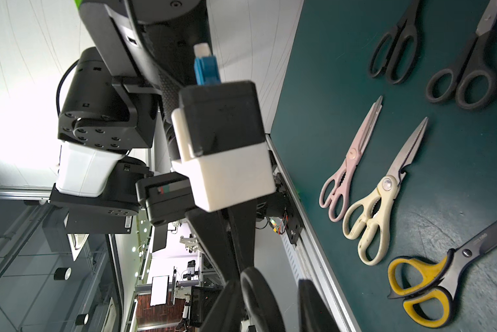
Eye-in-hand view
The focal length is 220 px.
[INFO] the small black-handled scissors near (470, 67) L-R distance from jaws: right: 0.198 meters
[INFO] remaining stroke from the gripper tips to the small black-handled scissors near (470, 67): 0.166 meters
